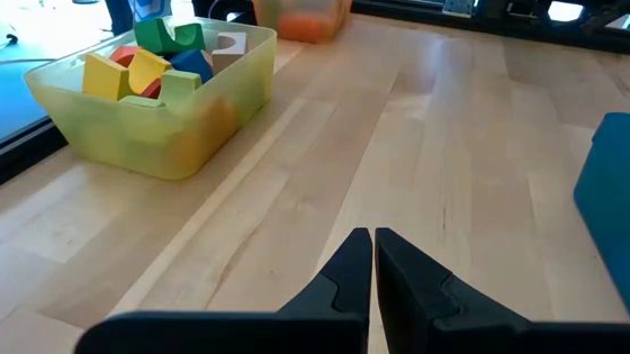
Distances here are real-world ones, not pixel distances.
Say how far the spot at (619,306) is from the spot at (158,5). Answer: Looks like 312.6 centimetres.
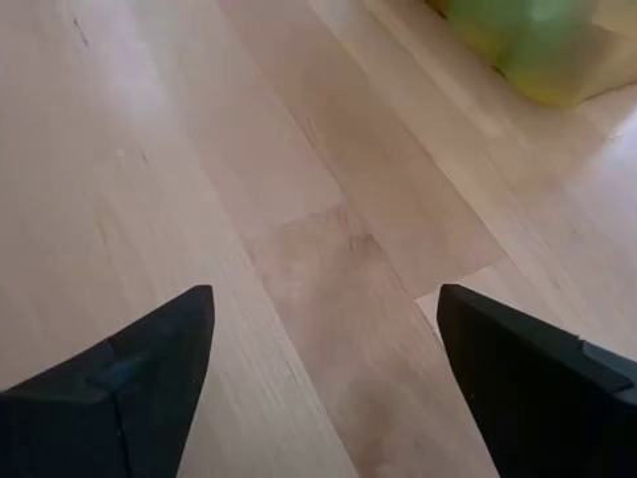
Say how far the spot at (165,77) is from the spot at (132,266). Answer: Looks like 10.0 centimetres.
